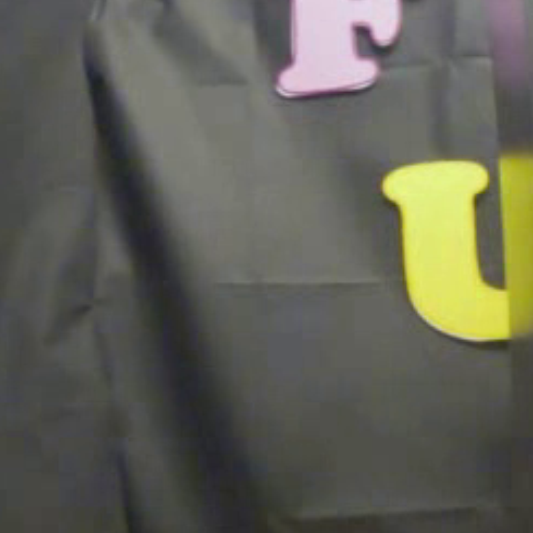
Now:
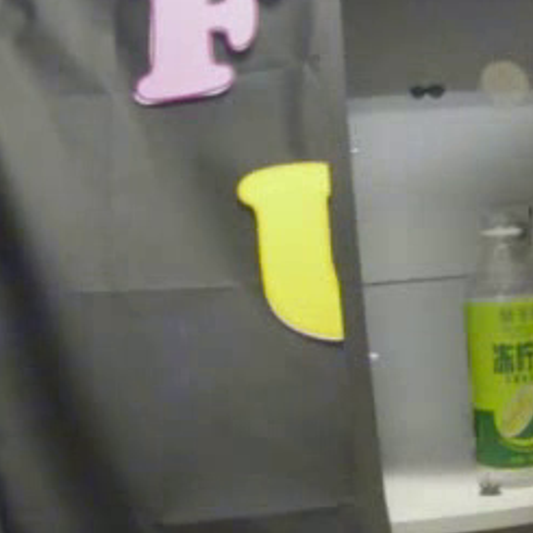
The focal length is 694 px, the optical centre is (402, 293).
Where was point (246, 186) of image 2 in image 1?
[391, 182]
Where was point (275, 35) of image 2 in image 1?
[419, 32]
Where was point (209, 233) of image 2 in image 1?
[352, 229]
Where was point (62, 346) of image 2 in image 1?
[199, 337]
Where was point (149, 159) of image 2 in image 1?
[291, 152]
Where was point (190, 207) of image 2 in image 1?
[333, 202]
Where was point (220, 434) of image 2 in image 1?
[359, 430]
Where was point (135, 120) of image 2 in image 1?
[277, 113]
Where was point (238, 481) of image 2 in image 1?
[373, 479]
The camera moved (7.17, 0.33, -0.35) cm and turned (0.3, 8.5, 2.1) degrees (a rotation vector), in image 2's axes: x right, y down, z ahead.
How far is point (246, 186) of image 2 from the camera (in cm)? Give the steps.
Match in image 1: (391, 182)
Lens distortion: too large to triangulate
Depth ≈ 114.2 cm
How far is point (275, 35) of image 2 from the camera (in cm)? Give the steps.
Match in image 1: (419, 32)
Lens distortion: too large to triangulate
Depth ≈ 118.0 cm
